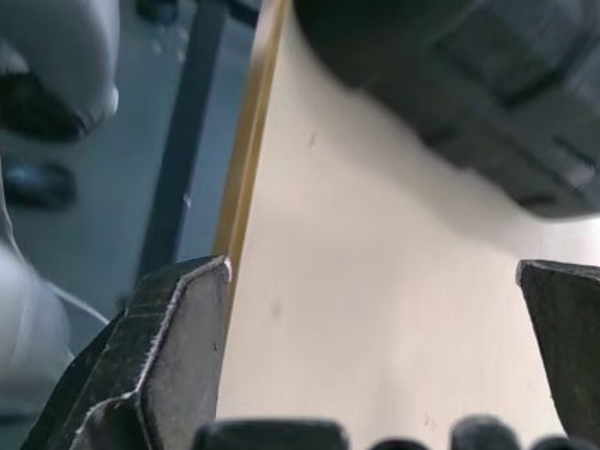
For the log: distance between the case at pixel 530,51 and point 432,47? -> 2.4 cm
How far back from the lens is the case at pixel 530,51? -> 14.1 cm
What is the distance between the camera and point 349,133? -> 17.4 cm
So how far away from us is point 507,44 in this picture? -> 14.1 cm
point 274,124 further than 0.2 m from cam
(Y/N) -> N
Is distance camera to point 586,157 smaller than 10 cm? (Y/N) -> N
